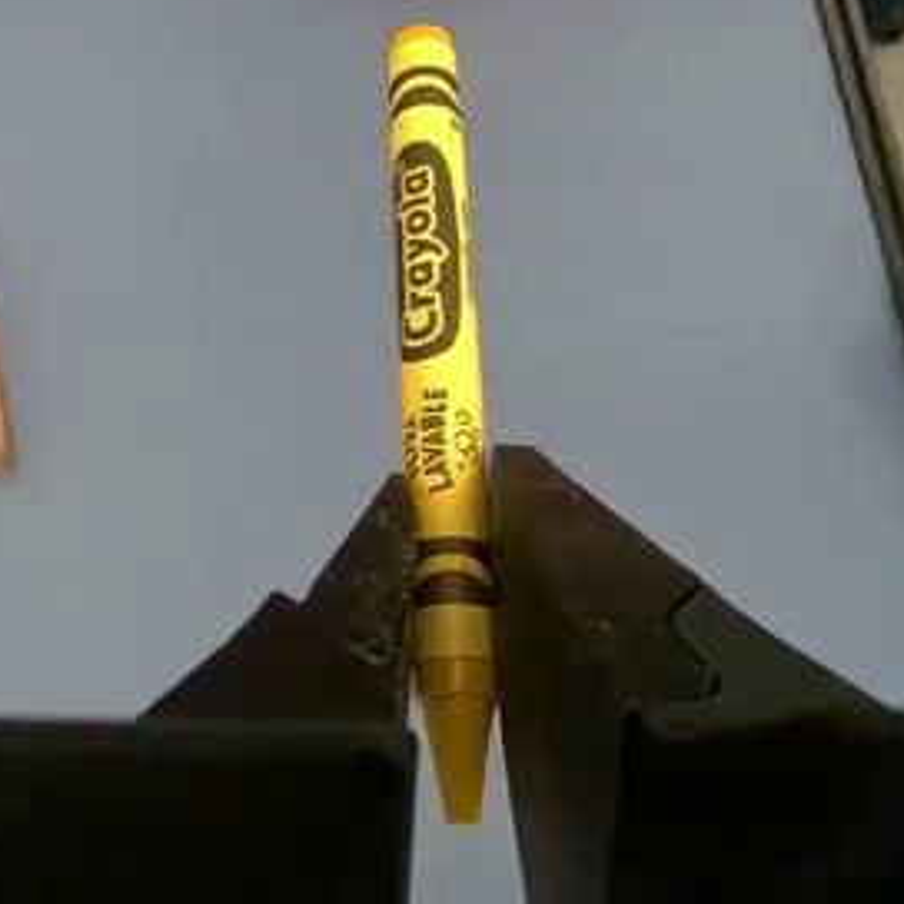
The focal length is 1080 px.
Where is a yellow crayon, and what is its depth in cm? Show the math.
Position in the image: (427, 307)
Endpoints: (424, 27), (463, 823)
Size in pixels = sqrt((463 - 424)**2 + (823 - 27)**2) = 797 px
Actual size ~ 8.3 cm
Distance = focal length * actual size / size in pixels = 1080 * 8.3 / 797 = 11.2 cm
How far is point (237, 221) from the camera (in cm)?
42.4
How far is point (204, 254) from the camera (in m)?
0.418
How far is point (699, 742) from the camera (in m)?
0.052
